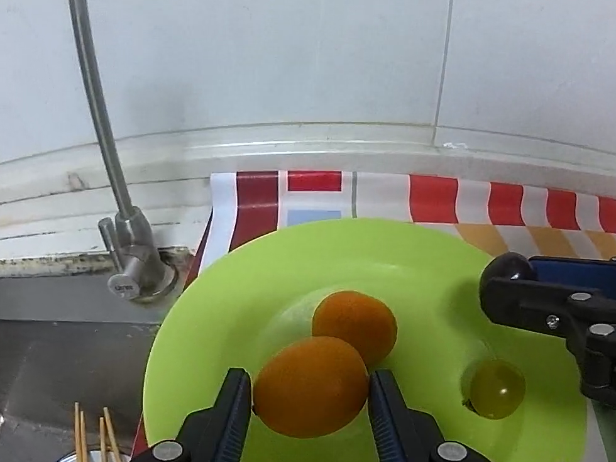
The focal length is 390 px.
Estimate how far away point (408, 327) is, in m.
0.21
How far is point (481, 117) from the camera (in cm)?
27.7
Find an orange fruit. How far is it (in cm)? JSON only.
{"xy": [312, 388], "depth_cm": 10.7}
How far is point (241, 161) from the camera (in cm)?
28.7
